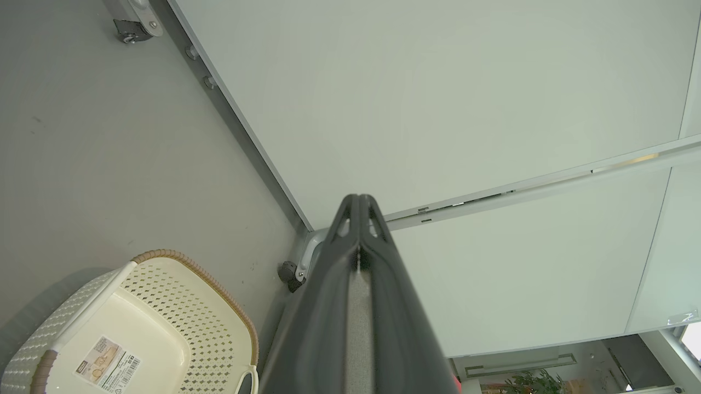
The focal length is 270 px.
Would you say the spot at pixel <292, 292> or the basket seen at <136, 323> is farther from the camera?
the spot at pixel <292, 292>
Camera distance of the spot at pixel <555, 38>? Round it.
59 cm
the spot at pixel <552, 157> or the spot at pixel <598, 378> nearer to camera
the spot at pixel <552, 157>
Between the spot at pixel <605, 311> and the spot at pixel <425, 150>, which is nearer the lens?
the spot at pixel <425, 150>
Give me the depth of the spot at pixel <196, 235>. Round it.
61 cm
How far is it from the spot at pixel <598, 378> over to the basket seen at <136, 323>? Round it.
609 cm
